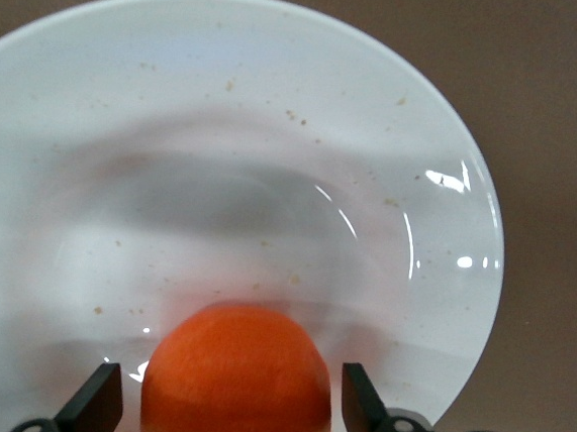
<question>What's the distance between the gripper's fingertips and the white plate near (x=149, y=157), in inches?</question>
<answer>3.7 inches</answer>
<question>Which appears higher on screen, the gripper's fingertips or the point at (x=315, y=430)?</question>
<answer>the gripper's fingertips</answer>
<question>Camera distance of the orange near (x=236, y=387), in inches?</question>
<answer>5.1 inches</answer>
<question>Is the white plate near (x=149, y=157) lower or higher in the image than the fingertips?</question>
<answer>higher</answer>
